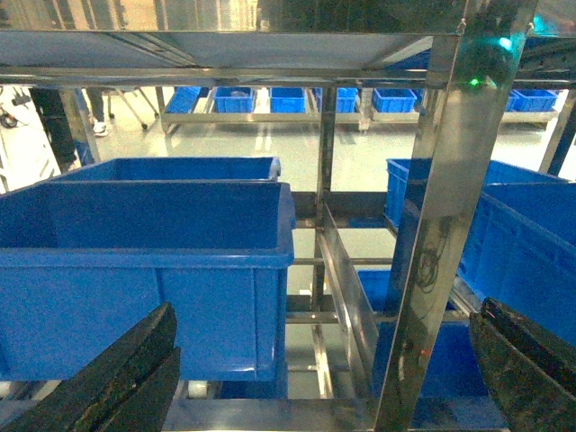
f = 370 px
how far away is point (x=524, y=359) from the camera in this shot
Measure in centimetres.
Around 8.2 cm.
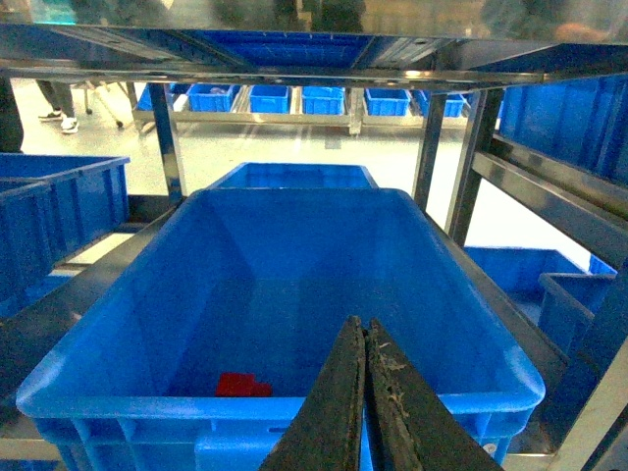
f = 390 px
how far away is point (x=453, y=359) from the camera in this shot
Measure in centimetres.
Around 35.7 cm.
